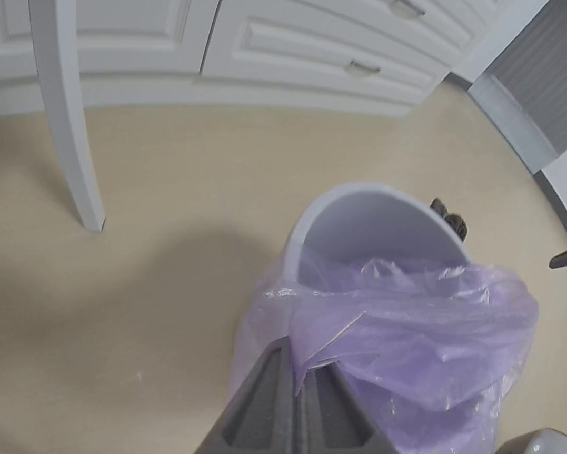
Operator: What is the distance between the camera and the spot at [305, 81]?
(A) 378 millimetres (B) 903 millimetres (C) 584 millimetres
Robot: C
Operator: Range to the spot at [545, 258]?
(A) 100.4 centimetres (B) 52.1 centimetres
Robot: A
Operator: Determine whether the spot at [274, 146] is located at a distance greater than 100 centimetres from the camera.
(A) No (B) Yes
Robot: A
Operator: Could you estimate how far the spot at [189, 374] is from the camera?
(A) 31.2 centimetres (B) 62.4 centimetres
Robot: A
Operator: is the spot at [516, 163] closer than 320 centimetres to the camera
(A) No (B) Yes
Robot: B
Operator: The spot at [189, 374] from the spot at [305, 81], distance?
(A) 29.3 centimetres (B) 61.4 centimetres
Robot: B
